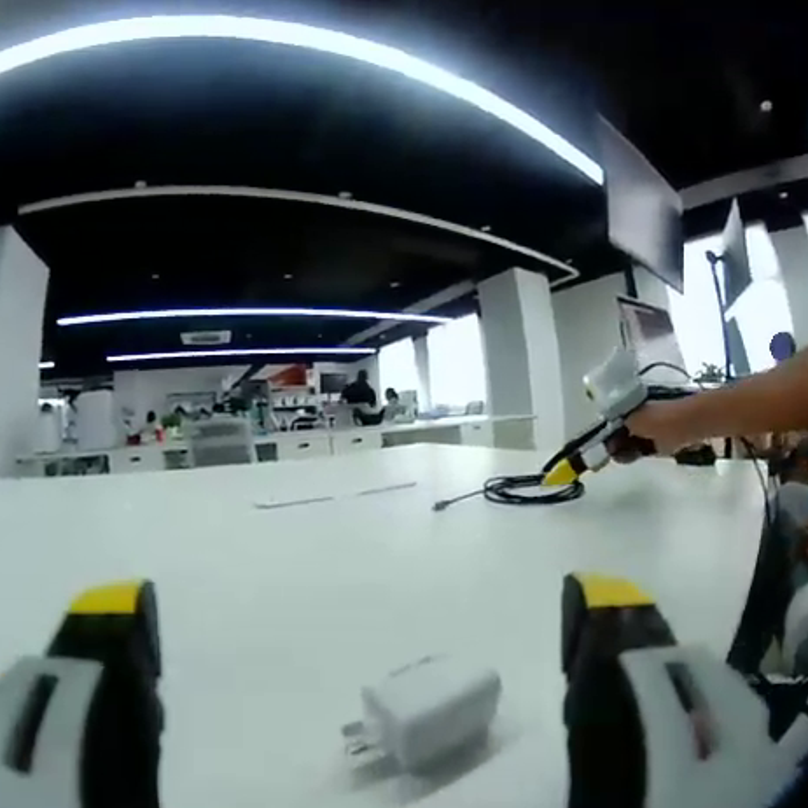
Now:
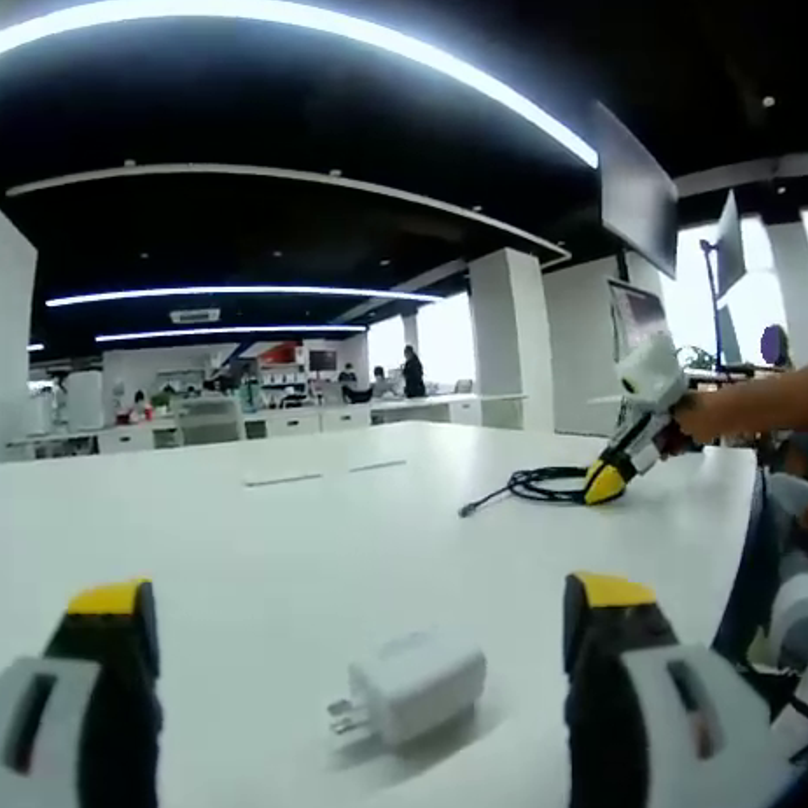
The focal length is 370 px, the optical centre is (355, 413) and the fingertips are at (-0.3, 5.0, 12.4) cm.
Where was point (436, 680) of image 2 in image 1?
[450, 703]
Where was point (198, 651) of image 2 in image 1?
[206, 670]
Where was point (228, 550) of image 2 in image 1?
[237, 572]
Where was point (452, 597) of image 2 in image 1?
[463, 619]
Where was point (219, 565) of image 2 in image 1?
[228, 587]
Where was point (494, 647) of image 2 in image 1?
[505, 669]
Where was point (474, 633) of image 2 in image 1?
[485, 656]
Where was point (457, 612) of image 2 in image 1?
[468, 634]
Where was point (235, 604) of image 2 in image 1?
[244, 625]
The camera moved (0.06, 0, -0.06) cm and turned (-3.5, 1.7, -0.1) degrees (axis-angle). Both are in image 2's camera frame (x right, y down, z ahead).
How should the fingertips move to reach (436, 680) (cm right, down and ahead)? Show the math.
Same point in image 1: (450, 703)
Lens distortion: too large to triangulate
Depth ~ 9.9 cm
Right of the camera ~ 2.7 cm
Down from the camera ~ 9.0 cm
From the fingertips = (right, down, depth) - fingertips = (2.7, 9.0, 9.9) - (-0.3, 5.0, 12.4) = (3.0, 4.0, -2.5) cm
Between the fingers? no
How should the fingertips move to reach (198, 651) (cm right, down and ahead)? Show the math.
Same point in image 1: (206, 670)
Lens distortion: too large to triangulate
Depth ~ 16.3 cm
Right of the camera ~ -8.9 cm
Down from the camera ~ 13.4 cm
From the fingertips = (right, down, depth) - fingertips = (-8.9, 13.4, 16.3) - (-0.3, 5.0, 12.4) = (-8.6, 8.4, 3.9) cm
Between the fingers? no
